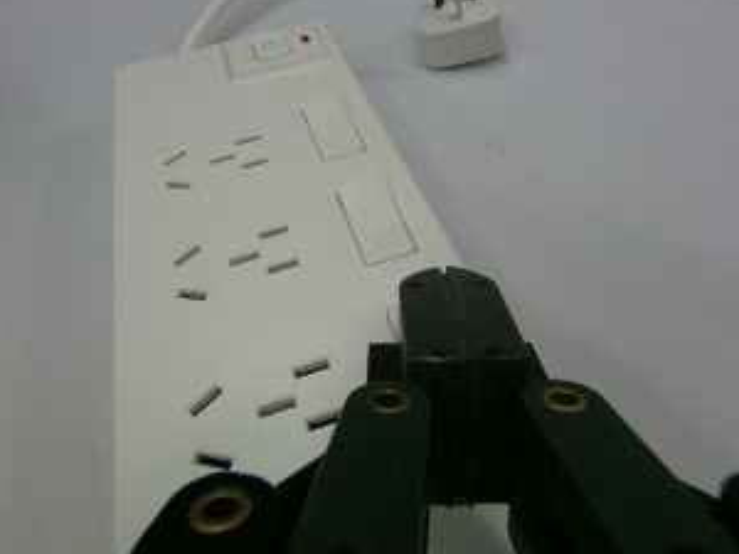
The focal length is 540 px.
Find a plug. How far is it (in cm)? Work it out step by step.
Position in the image: (464, 38)
Edges: (422, 28), (500, 20)
Apparent size = sqrt((500 - 422)**2 + (28 - 20)**2) = 78 px
Physical size ~ 3.2 cm
Depth = focal length * physical size / apparent size = 540 * 3.2 / 78 = 22.2 cm
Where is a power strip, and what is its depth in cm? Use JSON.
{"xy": [274, 222], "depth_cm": 14.4}
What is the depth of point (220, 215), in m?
0.15
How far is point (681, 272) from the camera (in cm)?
15.4
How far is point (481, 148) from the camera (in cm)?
19.7
